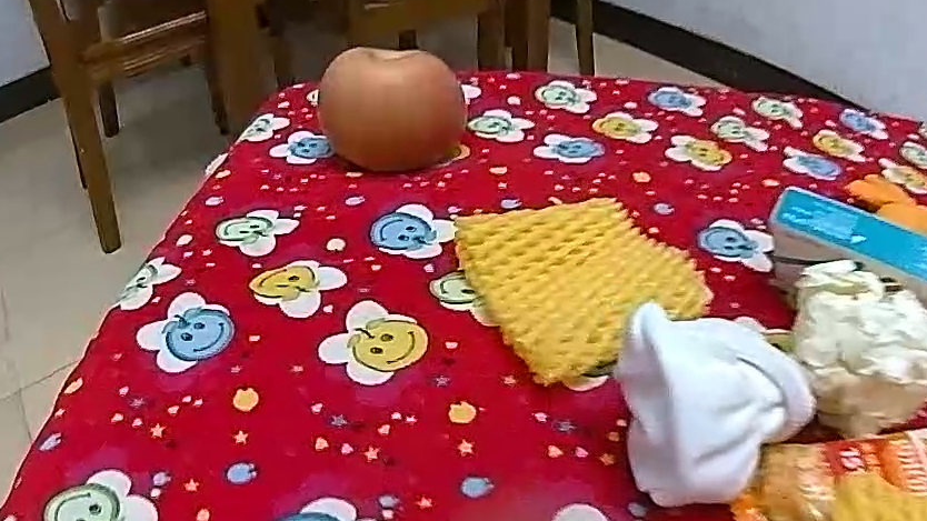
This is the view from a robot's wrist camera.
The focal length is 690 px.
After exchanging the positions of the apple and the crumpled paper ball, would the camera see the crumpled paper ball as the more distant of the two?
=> yes
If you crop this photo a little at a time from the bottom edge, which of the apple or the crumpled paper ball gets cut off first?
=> the crumpled paper ball
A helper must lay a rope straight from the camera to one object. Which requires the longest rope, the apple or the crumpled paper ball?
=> the apple
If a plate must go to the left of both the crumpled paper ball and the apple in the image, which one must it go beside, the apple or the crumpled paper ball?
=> the apple
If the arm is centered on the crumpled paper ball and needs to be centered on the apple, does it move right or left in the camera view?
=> left
